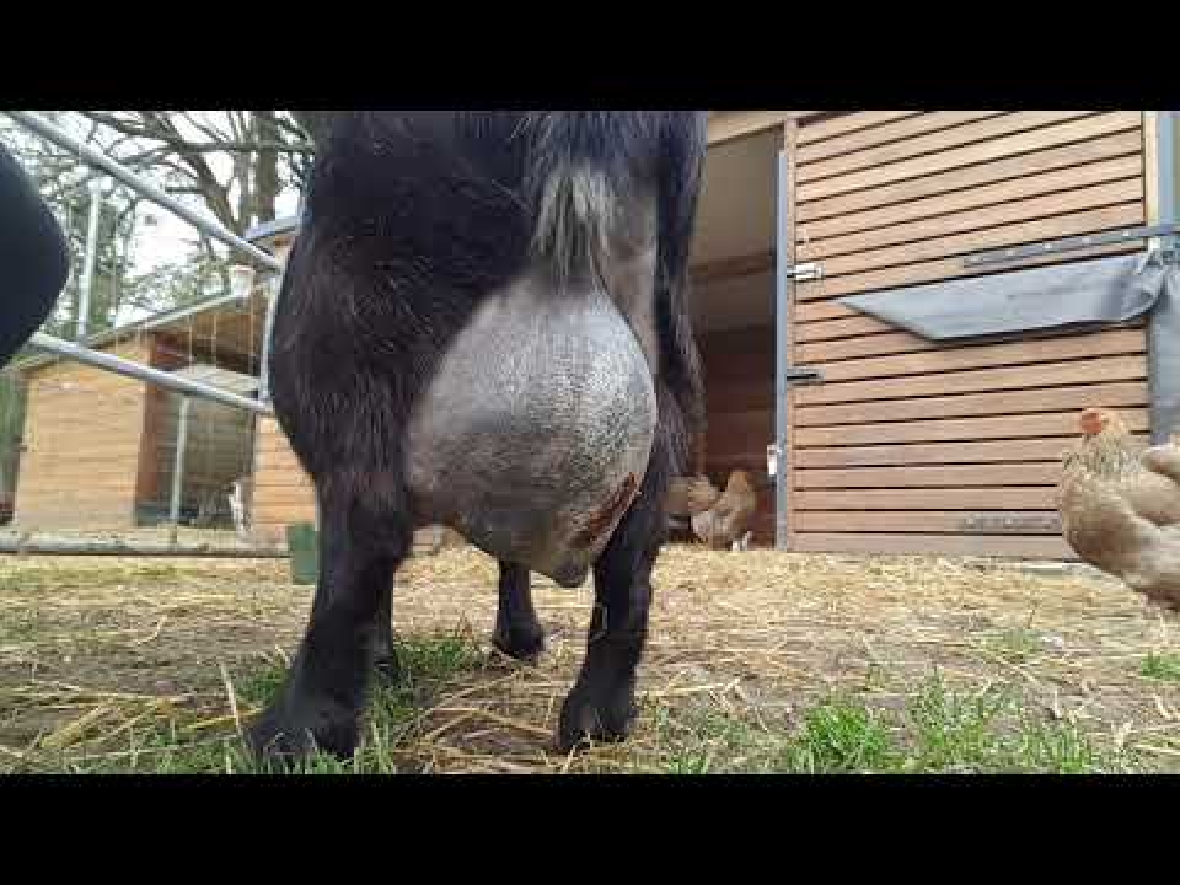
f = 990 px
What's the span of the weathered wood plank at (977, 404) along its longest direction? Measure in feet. approx. 4.9 feet
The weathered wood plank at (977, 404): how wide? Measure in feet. approx. 0.3 feet
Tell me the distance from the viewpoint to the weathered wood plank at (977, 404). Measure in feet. approx. 14.3 feet
